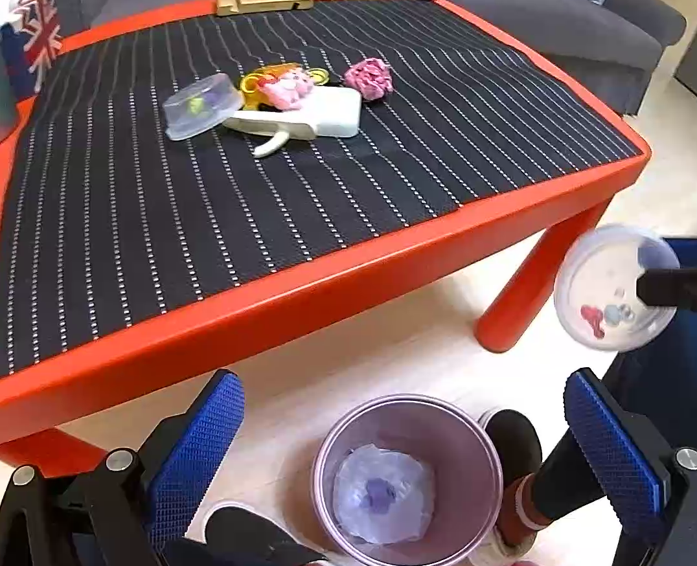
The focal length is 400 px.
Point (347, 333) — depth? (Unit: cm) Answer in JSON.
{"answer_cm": 71.4}

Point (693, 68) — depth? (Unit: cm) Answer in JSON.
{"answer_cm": 196.6}

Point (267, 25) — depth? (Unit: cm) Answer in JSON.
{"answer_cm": 39.4}

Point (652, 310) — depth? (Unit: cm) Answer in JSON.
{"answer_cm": 13.7}

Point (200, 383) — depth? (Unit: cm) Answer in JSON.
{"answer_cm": 63.3}

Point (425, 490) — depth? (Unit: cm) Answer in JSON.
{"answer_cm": 53.5}

